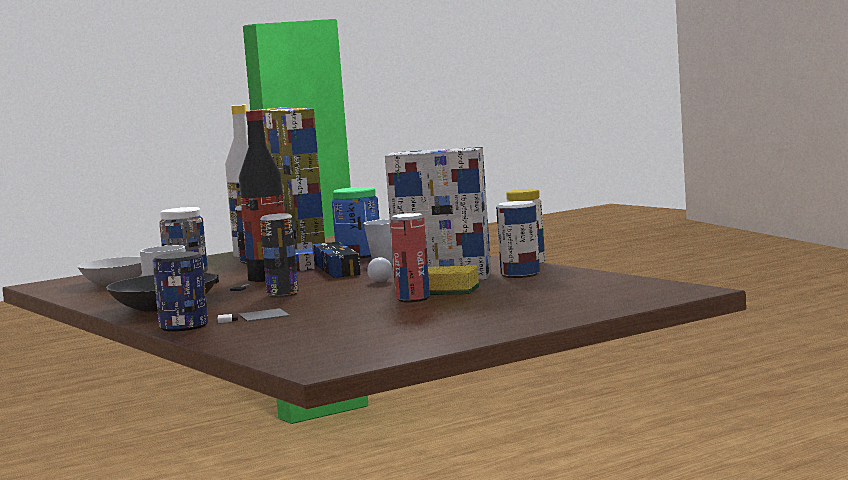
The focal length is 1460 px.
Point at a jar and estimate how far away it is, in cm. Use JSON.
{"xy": [354, 217], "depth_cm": 275.4}
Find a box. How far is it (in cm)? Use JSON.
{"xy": [297, 170], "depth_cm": 285.7}
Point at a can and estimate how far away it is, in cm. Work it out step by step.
Position in the image: (279, 255)
Endpoints: (275, 214), (283, 296)
Size in the image = sqrt((283 - 275)^2 + (296 - 214)^2) = 82 px
Actual size: about 13.7 cm
Distance from the camera = focal length * actual size / size in the image = 1460 * 13.7 / 82 = 243.9 cm
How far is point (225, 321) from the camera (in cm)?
221.0
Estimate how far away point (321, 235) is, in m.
2.89
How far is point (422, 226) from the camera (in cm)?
225.9
